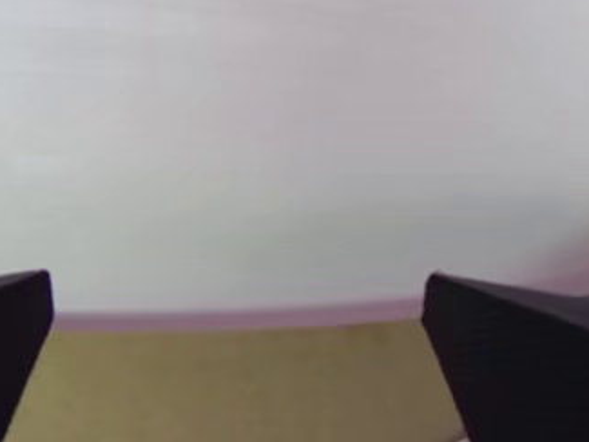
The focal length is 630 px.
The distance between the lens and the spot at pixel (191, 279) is 0.458 meters.
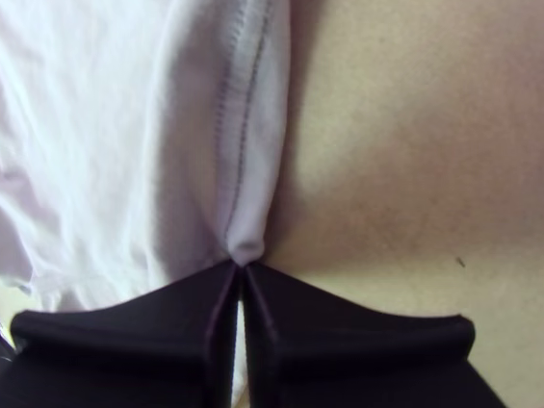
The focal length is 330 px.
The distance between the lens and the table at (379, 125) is 0.082 meters.
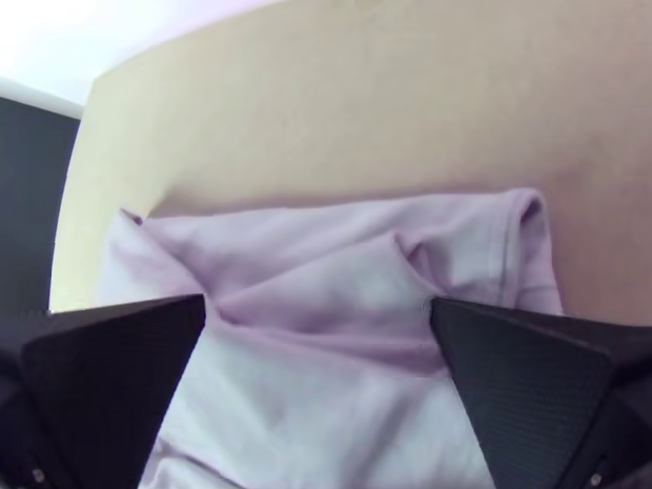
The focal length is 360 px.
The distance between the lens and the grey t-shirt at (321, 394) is 0.112 meters.
